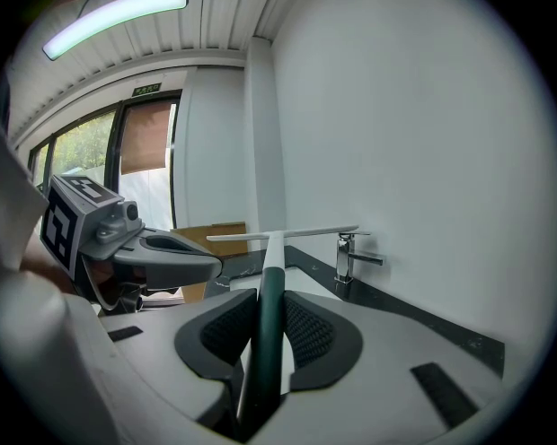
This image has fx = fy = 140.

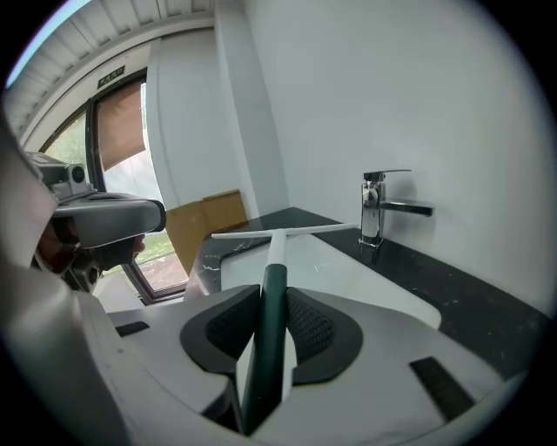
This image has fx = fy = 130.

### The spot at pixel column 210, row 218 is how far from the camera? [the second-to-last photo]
roughly 1096 mm

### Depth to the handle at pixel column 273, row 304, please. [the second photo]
roughly 95 mm

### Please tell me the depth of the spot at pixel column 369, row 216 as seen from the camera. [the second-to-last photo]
roughly 372 mm

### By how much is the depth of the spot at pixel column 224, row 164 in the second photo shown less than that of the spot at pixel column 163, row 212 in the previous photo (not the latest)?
343 mm

